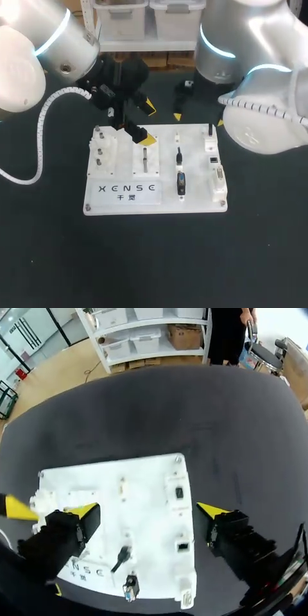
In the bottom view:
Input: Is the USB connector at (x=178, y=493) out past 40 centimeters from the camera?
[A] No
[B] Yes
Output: A
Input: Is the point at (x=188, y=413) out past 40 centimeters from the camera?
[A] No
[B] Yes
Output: A
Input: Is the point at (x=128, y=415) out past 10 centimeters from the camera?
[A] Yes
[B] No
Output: A
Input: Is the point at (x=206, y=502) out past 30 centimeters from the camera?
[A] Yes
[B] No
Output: B
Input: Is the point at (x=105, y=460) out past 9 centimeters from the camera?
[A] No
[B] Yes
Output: B
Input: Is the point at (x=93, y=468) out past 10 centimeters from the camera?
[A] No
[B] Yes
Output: B
